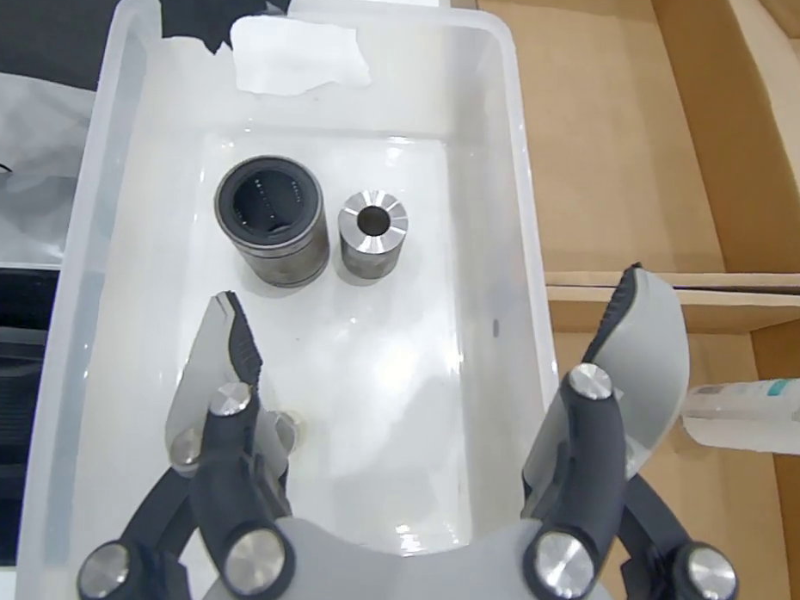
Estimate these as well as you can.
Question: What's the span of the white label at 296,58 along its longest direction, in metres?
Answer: Around 0.073 metres, longest side.

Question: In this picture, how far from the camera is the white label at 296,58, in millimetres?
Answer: The white label at 296,58 sits about 232 millimetres away.

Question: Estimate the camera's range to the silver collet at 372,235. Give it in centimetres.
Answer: Its depth is about 24.4 centimetres.

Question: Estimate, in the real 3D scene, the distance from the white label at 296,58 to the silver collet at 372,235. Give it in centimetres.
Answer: Best guess: 10.9 centimetres.

